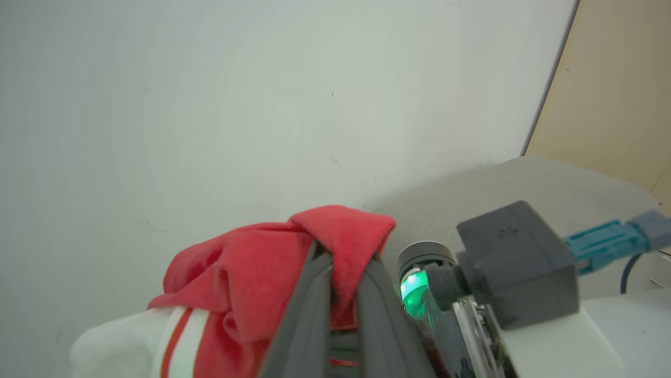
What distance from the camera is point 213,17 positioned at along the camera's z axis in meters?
0.413

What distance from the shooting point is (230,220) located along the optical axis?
574mm

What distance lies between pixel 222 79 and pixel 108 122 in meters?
0.193

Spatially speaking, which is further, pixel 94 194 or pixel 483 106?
pixel 483 106

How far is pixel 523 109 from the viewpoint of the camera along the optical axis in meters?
1.322

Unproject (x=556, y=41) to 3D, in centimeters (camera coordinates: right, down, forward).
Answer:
(112.1, -80.6, 123.7)

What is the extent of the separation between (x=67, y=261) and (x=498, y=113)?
1510 mm

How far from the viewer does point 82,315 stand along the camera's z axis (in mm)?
457

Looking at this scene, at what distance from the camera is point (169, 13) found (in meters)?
0.378

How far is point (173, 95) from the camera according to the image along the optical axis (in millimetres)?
424

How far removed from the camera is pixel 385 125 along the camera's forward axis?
29.76 inches

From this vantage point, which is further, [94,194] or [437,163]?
[437,163]

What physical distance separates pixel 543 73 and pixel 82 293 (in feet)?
6.413

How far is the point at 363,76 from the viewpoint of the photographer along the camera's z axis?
0.640 metres

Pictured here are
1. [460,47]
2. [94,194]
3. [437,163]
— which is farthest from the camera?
[437,163]

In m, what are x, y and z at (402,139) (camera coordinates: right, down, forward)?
(0.214, -0.193, 0.825)

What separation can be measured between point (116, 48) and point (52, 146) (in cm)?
17.2

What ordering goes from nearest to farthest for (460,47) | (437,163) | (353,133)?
(353,133)
(460,47)
(437,163)

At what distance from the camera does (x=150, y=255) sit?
49.6 centimetres

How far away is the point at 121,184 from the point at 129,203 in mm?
37

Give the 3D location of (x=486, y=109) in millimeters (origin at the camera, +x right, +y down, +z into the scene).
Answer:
(646, -385, 1082)

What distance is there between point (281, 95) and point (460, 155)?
0.859 m

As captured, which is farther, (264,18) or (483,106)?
(483,106)
